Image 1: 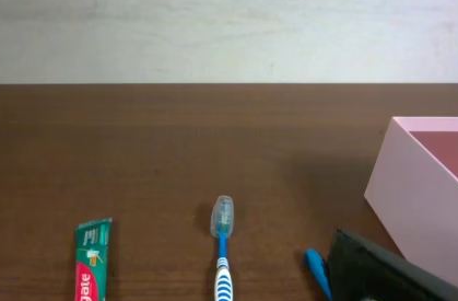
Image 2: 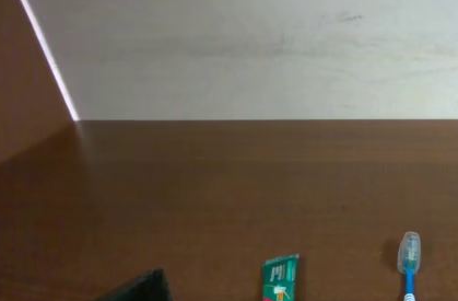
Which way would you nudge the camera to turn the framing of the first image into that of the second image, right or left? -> left
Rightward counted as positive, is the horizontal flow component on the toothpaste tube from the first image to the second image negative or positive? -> positive
